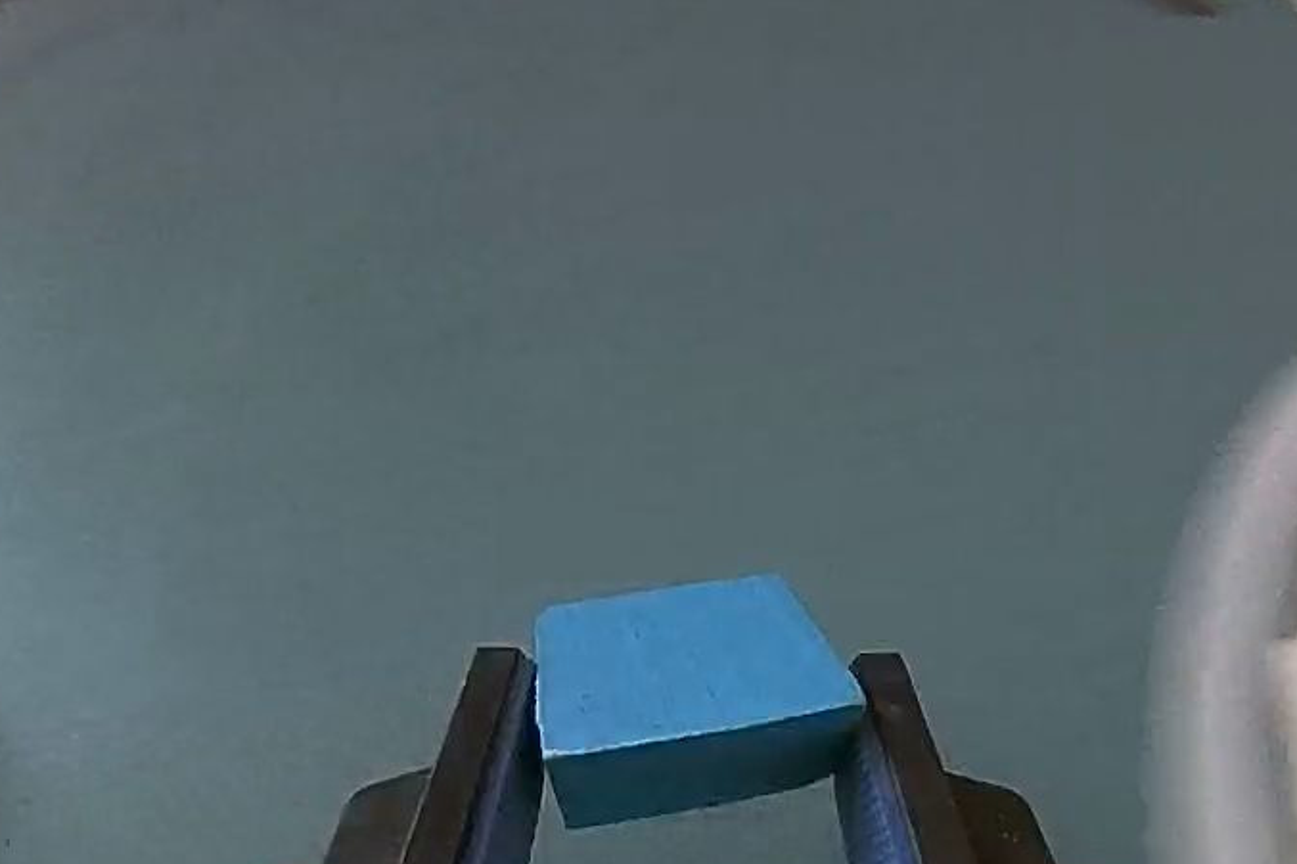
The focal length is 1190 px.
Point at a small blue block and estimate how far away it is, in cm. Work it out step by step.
Pixel: (671, 698)
Edges: (539, 721), (848, 671)
Span in the image = √((848 − 539)² + (721 − 671)²) = 313 px
True span ≈ 2.9 cm
Depth = focal length × true span ÷ span in the image = 1190 × 2.9 ÷ 313 = 11.0 cm
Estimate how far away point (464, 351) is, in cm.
26.7
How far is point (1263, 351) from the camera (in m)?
0.229
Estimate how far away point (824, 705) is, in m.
0.103
